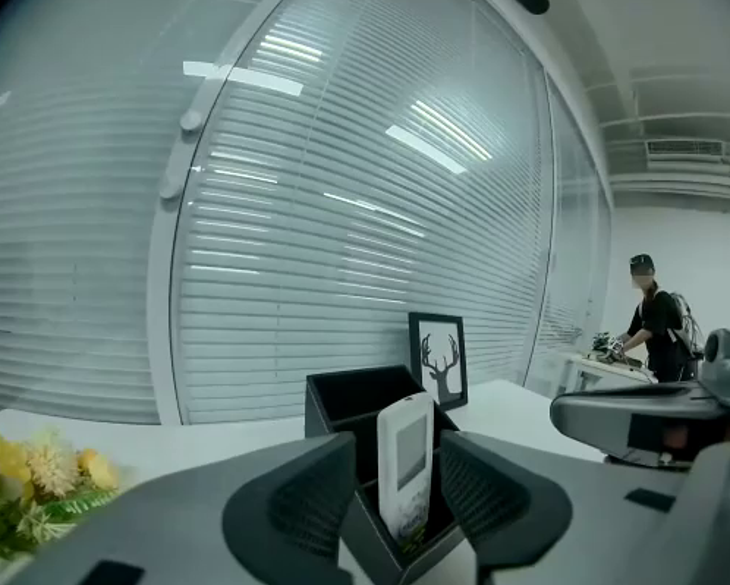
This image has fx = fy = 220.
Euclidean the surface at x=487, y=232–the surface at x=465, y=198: 11.9 cm
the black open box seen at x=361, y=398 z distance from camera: 24.8 cm
